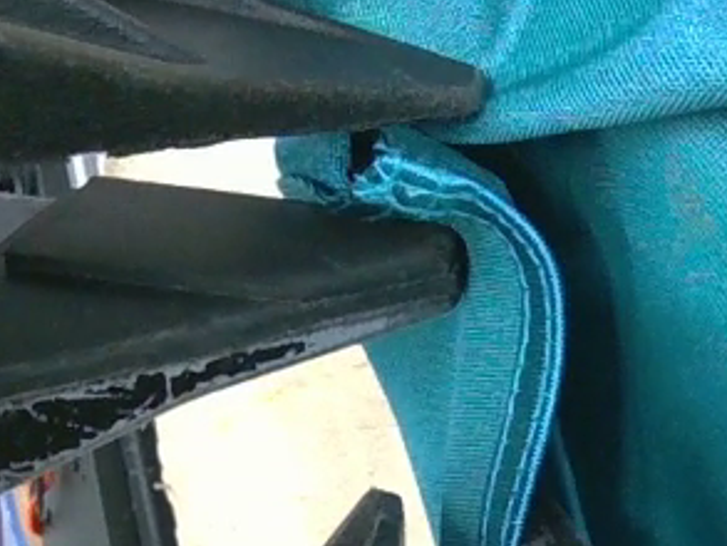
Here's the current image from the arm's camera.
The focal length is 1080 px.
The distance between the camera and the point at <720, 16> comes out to 0.11 meters.
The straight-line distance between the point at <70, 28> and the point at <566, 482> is 0.08 meters.
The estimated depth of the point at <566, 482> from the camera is 0.13 meters.
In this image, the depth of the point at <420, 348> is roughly 0.15 meters.
